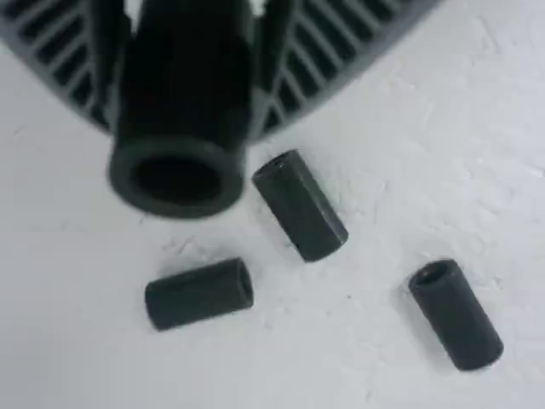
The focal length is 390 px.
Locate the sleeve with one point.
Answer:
[180, 154]

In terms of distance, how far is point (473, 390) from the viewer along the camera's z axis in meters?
0.224

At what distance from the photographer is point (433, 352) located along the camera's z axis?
23.3 cm
